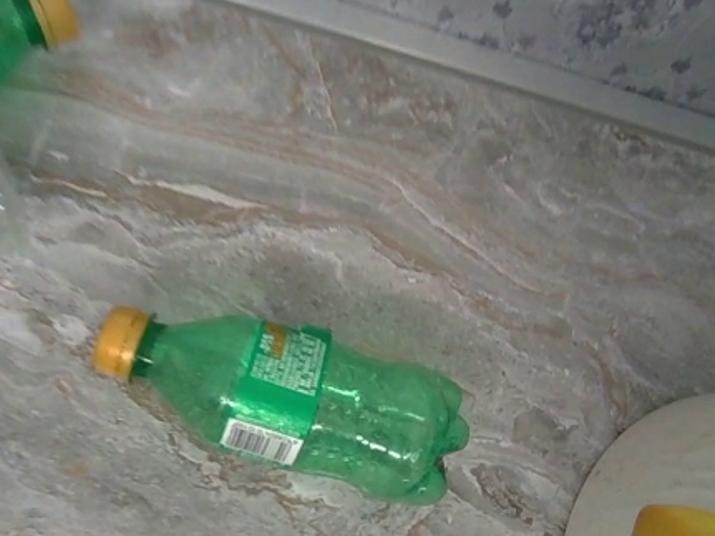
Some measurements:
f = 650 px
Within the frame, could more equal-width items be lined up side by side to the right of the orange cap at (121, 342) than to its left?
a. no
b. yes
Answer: b
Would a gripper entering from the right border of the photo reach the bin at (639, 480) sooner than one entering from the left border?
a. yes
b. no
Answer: a
